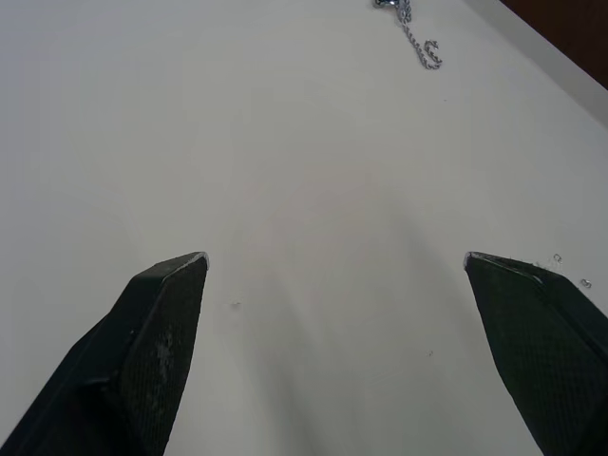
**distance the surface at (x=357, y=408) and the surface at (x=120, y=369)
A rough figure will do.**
Roughly 12 centimeters.

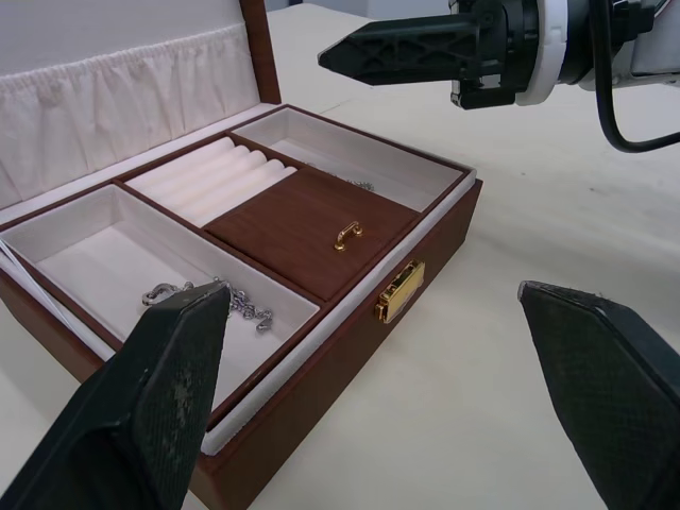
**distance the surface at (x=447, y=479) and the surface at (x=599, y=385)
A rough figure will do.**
Roughly 12 centimeters.

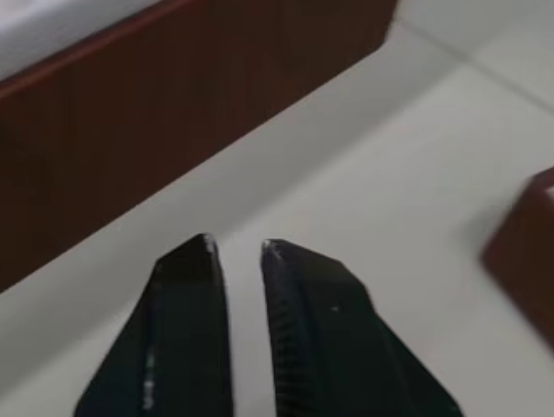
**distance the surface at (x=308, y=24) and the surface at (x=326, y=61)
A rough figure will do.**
Roughly 2 centimeters.

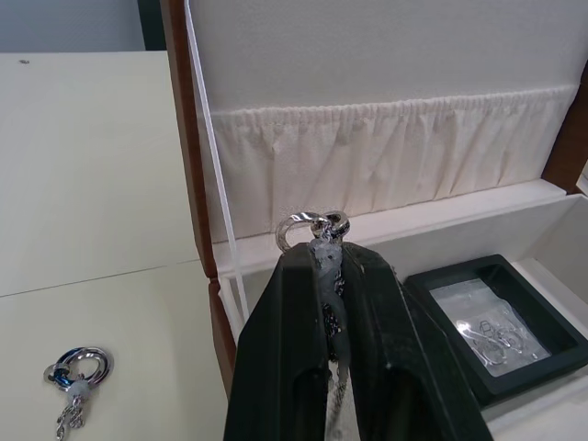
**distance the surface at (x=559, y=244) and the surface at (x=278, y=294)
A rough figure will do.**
Roughly 22 centimeters.

